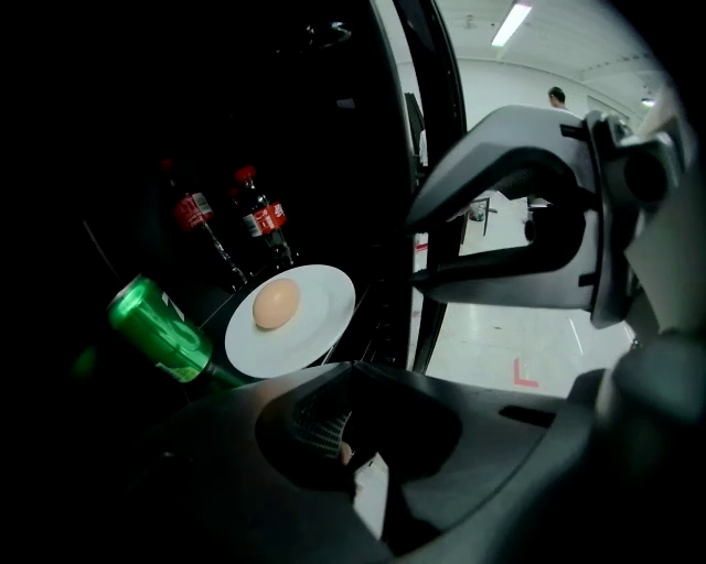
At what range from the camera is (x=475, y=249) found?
51.25 inches

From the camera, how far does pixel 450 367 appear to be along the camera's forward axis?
715mm

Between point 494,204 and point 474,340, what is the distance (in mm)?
2443

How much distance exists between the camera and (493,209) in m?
1.80

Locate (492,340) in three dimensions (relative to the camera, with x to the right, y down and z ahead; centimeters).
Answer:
(79.7, 34.5, 74.7)

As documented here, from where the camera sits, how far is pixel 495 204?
1963mm

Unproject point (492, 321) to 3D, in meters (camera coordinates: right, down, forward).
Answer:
(0.867, 0.253, 0.832)

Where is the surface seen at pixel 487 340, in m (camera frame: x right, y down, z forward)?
(0.763, 0.344, 0.758)

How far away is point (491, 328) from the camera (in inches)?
31.46

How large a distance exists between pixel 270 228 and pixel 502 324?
123.6cm

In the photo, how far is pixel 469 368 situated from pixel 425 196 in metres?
0.96

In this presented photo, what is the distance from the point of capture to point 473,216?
168.2 cm

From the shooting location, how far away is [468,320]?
883mm

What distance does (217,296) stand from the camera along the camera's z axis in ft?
0.78

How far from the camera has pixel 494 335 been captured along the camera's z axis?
76.5 centimetres
